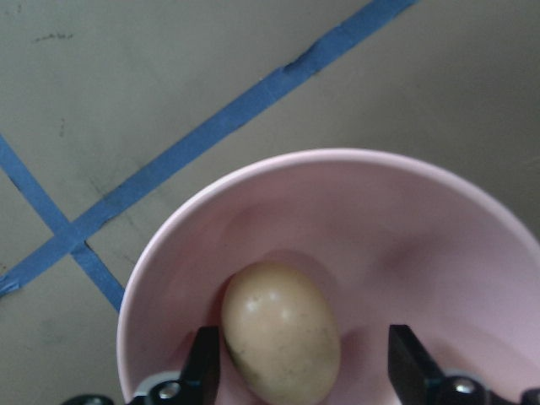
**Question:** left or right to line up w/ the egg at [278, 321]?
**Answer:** Left

